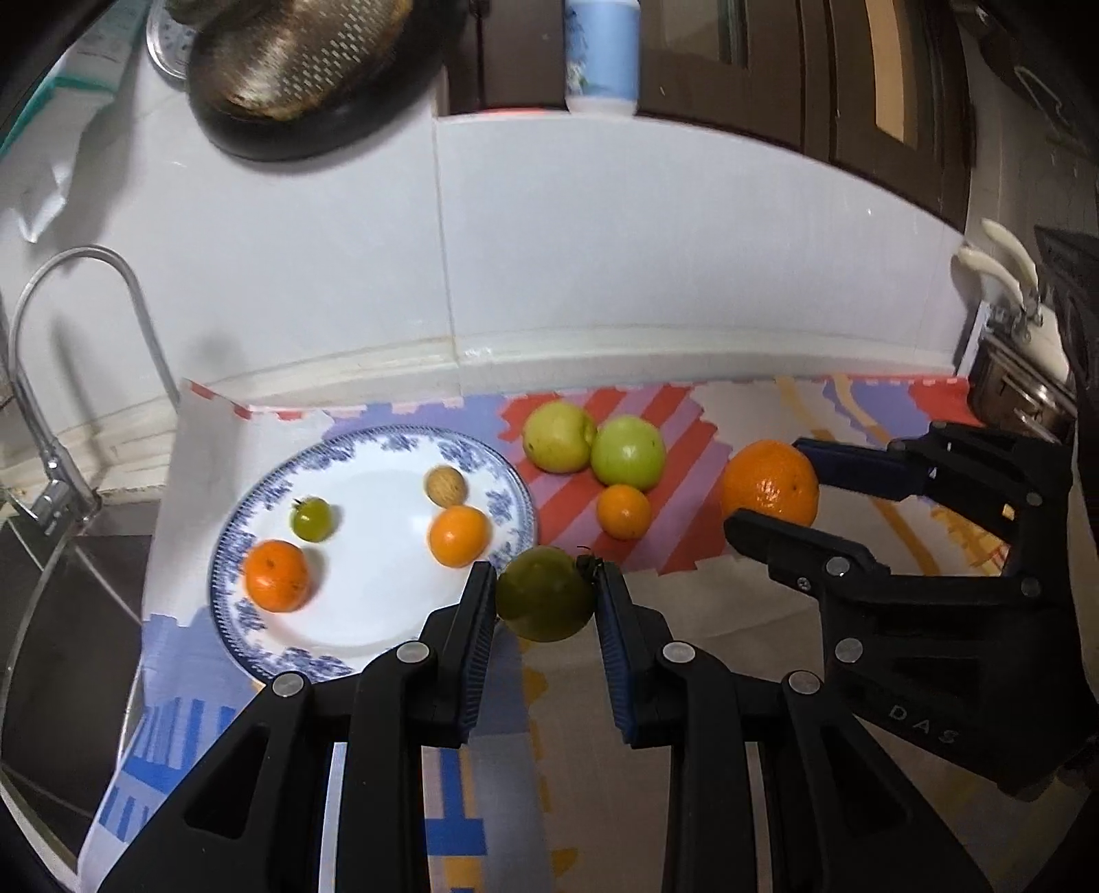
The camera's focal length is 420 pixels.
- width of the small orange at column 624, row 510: 3.4 centimetres.
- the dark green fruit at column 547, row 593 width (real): 2.5 centimetres.
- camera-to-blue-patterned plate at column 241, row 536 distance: 23.4 centimetres.
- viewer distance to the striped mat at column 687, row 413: 35.0 centimetres.
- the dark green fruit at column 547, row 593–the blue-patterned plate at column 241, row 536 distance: 24.5 centimetres.
